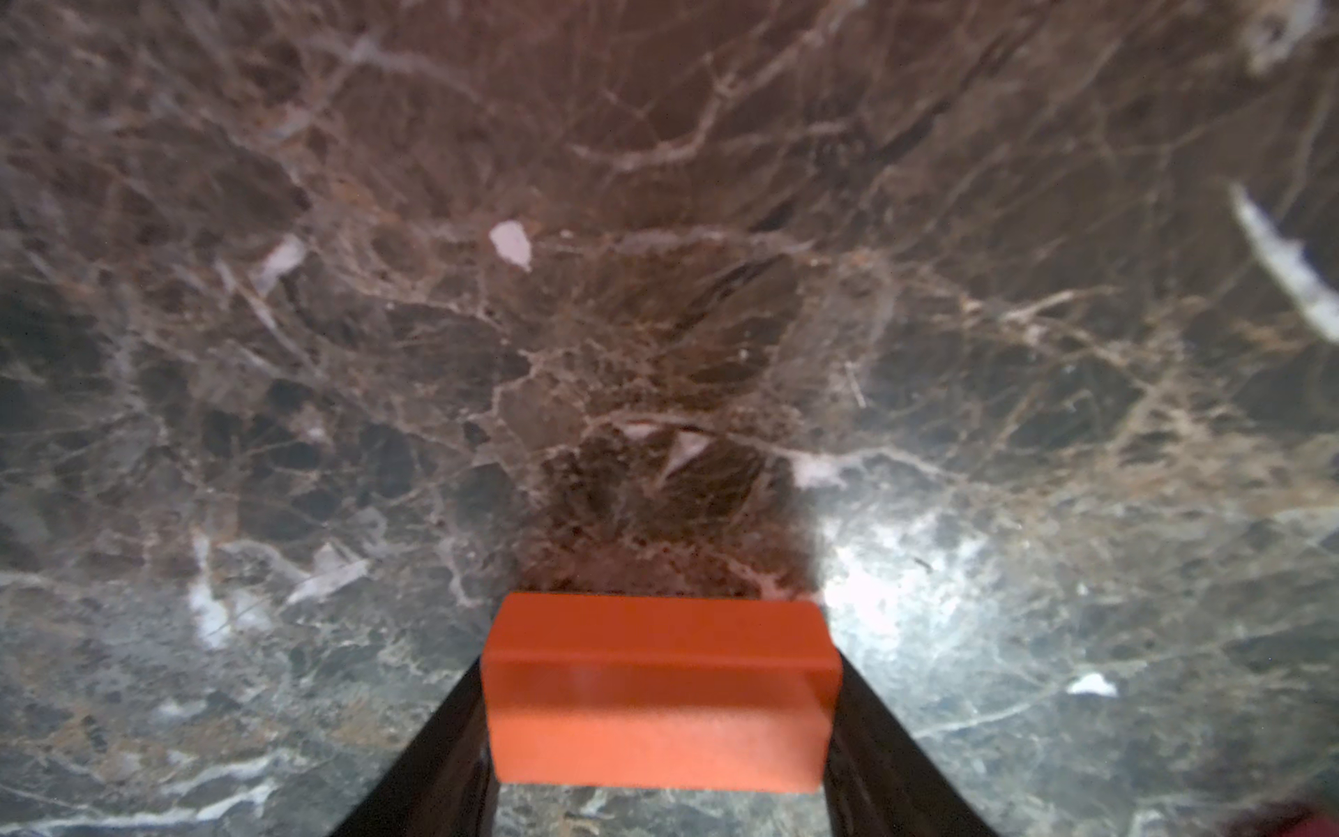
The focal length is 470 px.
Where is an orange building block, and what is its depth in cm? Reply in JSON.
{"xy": [634, 692], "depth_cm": 7.8}
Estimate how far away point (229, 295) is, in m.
0.076
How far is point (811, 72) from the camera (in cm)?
6.4
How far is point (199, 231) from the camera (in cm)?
7.3
